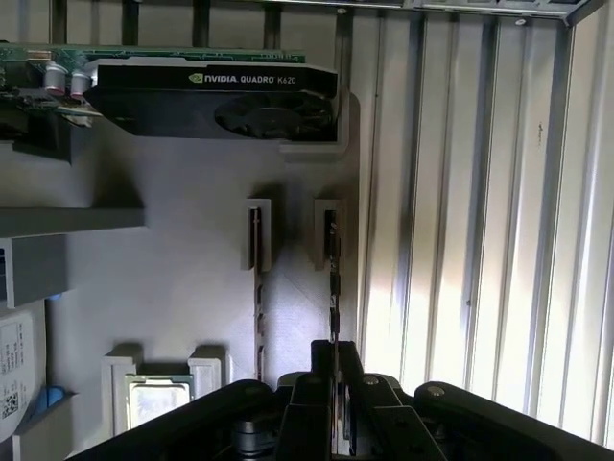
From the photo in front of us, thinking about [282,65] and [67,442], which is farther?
[67,442]

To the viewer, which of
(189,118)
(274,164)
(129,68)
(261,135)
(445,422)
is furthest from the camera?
(274,164)

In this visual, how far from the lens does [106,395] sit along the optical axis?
0.665 ft

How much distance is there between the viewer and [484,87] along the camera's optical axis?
0.20m

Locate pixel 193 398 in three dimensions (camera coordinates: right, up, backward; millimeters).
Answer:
(-61, -87, -201)

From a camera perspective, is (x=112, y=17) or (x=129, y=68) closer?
(x=129, y=68)

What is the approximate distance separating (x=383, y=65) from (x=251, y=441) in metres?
0.19

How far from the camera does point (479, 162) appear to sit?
0.675 feet

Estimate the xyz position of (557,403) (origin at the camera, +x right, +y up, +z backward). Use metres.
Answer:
(0.145, -0.098, -0.218)

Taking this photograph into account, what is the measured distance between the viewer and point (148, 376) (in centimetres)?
20.2

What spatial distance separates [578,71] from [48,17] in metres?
0.29

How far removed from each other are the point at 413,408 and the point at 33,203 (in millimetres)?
217

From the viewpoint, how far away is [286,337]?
0.21 metres

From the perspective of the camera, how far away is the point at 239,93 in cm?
13.1

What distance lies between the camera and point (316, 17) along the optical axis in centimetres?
20.0

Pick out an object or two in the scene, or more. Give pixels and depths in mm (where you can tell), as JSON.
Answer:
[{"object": "graphics card", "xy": [212, 95], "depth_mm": 132}, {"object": "ram", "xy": [331, 279]}, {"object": "grey parts tray", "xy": [192, 289], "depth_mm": 208}]

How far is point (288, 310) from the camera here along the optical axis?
0.685 feet

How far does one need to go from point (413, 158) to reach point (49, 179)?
0.649 feet
